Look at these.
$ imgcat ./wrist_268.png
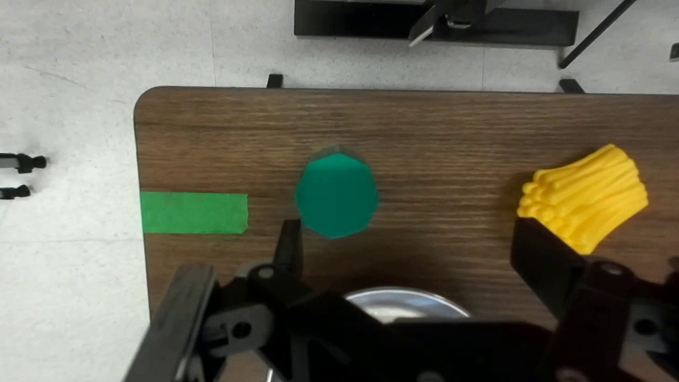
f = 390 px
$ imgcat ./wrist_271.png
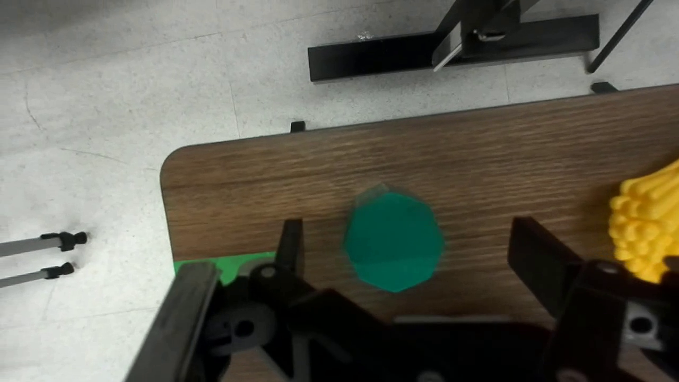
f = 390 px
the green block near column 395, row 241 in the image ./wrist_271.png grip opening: 37 millimeters.
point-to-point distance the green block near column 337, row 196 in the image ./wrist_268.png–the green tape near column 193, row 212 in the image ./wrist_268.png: 98 millimeters.
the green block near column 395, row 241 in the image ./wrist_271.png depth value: 145 millimeters.
